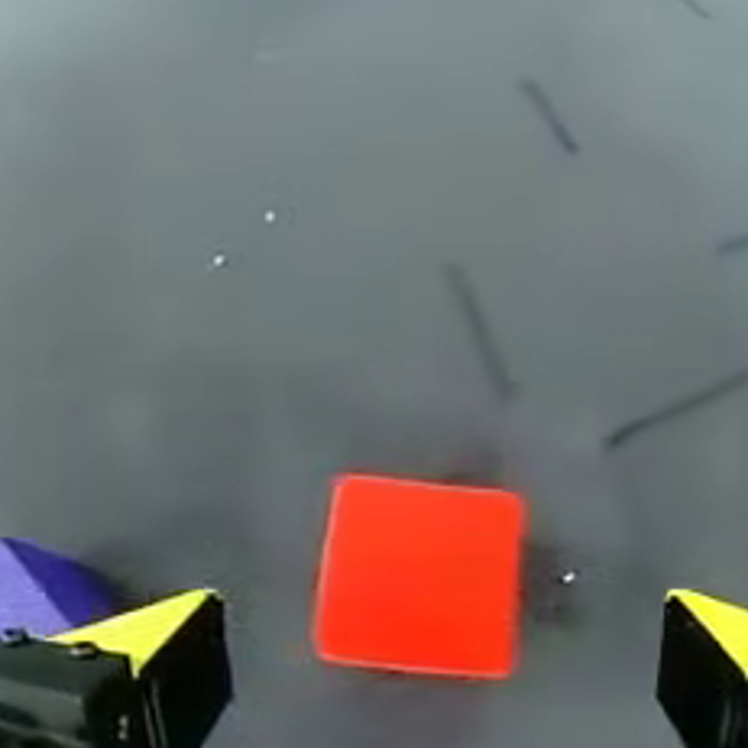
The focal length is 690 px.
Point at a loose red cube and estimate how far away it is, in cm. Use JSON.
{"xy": [419, 571], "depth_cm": 10.2}
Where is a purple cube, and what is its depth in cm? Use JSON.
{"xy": [1, 600], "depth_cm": 9.2}
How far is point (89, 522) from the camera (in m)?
0.129
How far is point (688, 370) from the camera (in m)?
0.154
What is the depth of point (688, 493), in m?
0.141
